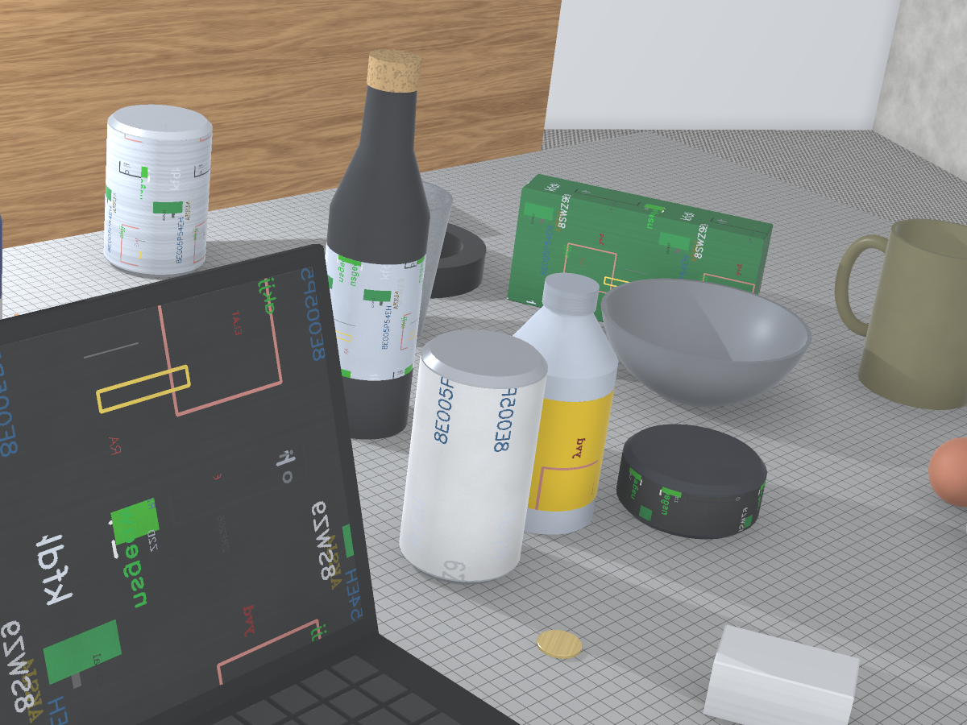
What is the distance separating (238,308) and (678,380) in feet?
1.378

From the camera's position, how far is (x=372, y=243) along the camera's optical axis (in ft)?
3.220

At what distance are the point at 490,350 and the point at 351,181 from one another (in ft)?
0.549

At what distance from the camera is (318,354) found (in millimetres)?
787

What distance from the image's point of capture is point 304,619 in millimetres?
788

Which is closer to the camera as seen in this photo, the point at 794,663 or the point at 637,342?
the point at 794,663

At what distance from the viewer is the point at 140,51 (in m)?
1.451

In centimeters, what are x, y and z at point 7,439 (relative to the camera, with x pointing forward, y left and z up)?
(66.9, 18.8, -3.0)

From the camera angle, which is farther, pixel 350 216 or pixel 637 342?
pixel 637 342

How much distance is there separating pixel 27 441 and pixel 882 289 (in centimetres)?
68.5

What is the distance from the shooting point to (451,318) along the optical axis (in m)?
1.224

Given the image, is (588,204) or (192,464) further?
(588,204)

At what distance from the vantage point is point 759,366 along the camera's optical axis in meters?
1.087

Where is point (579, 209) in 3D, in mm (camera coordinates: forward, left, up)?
(1226, -70, 111)

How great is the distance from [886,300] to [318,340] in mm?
526

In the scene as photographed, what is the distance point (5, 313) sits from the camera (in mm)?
1140

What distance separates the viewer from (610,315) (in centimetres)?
116.3
